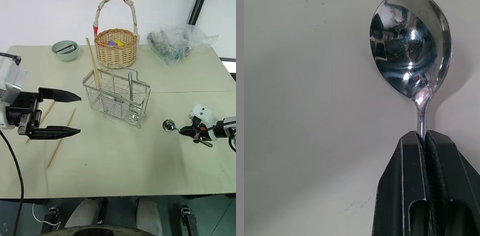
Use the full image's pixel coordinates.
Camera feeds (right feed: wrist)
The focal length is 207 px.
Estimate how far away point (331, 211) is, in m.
0.103
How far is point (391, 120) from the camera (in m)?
0.110
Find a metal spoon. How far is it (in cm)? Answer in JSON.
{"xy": [411, 50], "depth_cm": 10.0}
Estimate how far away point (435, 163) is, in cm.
7.2
